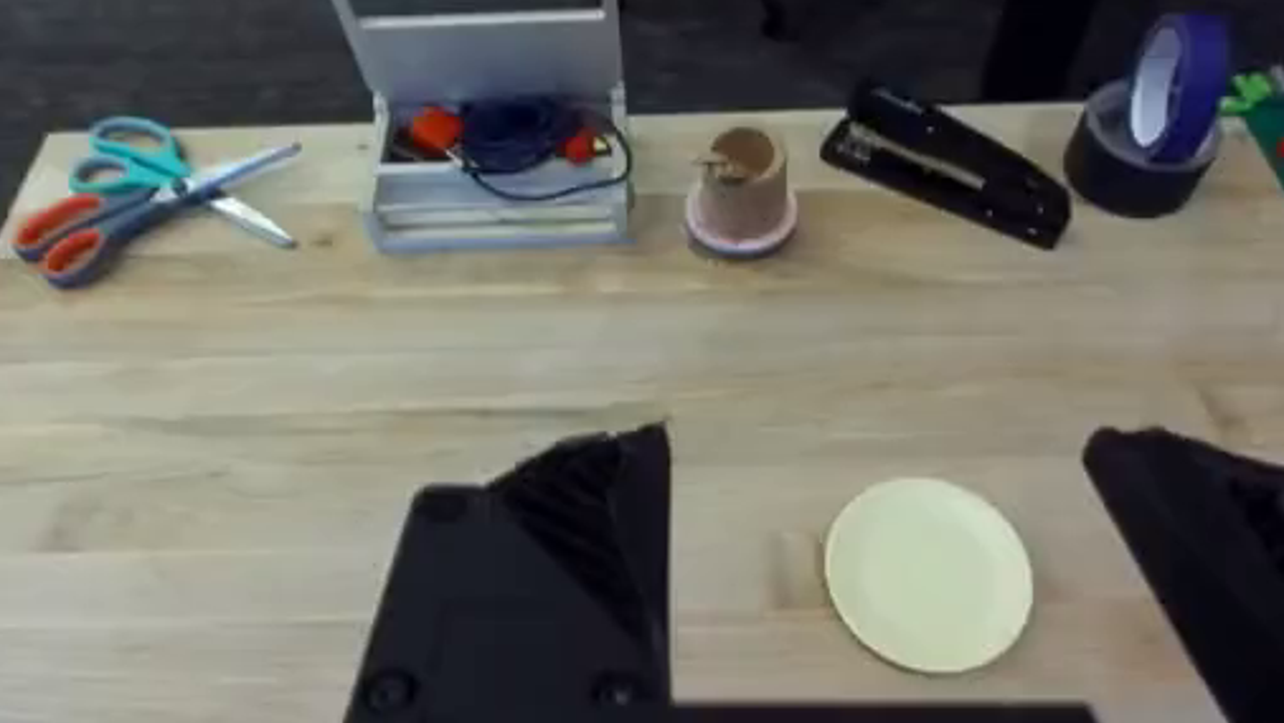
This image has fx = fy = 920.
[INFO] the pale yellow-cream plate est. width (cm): 11
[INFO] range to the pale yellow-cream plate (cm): 53
